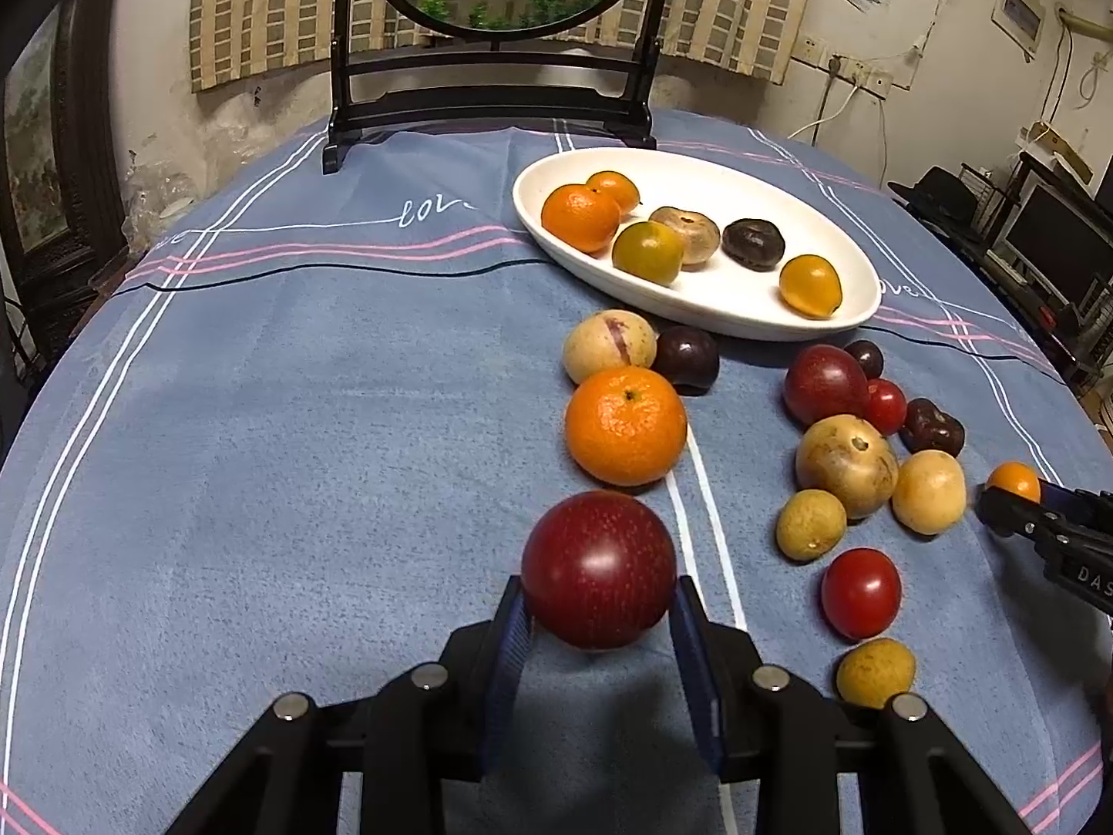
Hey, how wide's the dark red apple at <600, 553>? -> 0.036 meters.
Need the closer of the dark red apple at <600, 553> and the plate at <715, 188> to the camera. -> The dark red apple.
